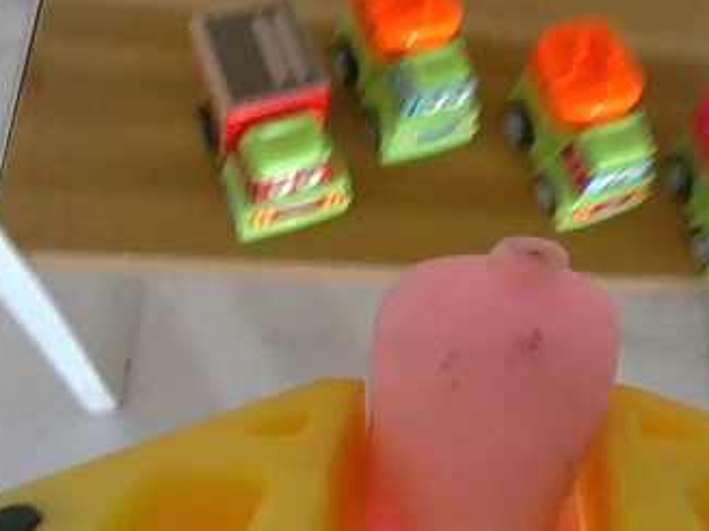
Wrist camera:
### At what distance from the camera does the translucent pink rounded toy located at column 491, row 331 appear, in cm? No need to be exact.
8 centimetres

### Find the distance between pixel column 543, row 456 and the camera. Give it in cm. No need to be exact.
8 centimetres

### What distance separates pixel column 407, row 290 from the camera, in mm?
90 millimetres

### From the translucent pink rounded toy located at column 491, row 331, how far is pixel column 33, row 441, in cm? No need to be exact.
32 centimetres

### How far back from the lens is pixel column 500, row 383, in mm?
80 millimetres

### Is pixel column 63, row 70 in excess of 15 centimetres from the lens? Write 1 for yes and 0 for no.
1

